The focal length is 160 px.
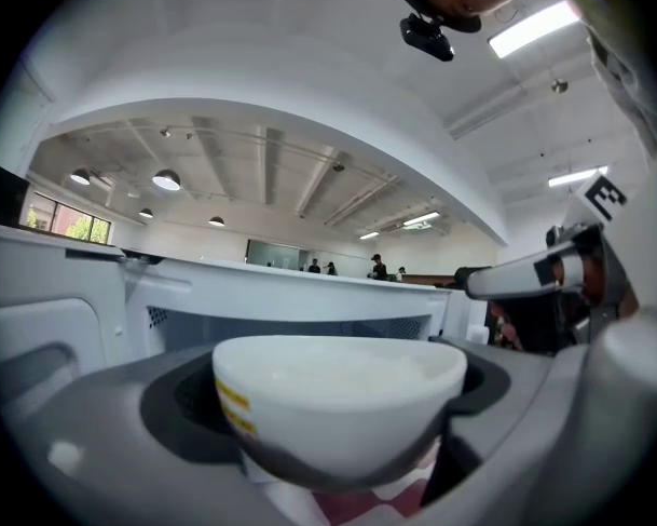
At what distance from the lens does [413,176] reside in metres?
1.48

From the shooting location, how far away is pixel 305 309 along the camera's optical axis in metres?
0.12

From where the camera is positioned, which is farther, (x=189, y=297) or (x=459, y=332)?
(x=459, y=332)

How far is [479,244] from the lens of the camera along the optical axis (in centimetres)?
372.5

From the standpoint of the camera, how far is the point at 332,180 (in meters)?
4.12

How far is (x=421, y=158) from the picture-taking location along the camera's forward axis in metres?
1.45

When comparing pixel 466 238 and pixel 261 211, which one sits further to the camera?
pixel 261 211

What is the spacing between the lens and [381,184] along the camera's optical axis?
11.863 ft

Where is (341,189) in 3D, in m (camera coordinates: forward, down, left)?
(4.497, -2.147, -0.371)

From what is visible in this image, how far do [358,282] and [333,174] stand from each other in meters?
4.34

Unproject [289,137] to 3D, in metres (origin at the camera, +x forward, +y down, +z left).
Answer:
(2.717, -2.481, 0.786)

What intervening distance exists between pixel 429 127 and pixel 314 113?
1.75 meters

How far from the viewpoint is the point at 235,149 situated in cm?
306.1

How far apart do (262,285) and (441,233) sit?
605.6 centimetres

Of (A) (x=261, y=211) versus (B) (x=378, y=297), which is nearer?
(B) (x=378, y=297)

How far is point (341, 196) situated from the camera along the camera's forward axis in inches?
190.43

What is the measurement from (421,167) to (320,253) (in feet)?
15.87
